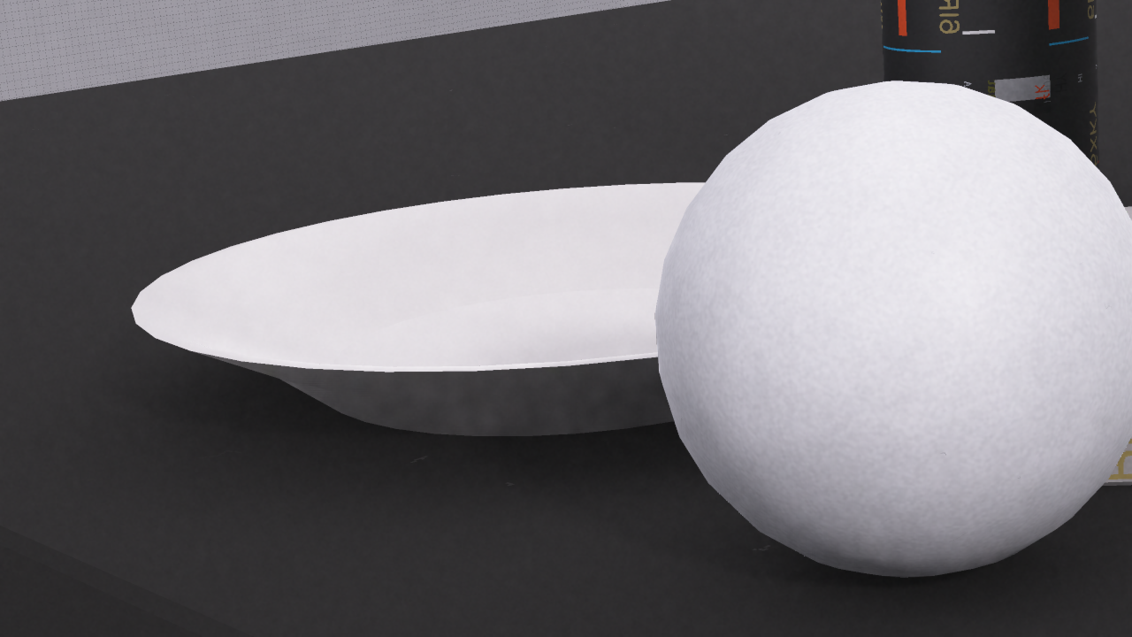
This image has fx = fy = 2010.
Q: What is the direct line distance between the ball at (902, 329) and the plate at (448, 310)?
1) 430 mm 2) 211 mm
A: 2) 211 mm
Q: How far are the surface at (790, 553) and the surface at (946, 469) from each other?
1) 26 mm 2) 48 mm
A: 2) 48 mm
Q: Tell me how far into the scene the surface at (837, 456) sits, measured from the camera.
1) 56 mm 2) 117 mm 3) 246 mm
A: 3) 246 mm
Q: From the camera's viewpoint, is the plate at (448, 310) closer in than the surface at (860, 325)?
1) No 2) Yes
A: 1) No
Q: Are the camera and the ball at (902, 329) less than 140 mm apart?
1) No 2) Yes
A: 1) No
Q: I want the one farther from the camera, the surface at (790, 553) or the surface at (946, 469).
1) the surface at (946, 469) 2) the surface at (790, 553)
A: 2) the surface at (790, 553)
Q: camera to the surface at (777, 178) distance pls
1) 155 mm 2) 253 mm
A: 2) 253 mm
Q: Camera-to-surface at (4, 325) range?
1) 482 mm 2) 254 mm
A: 1) 482 mm
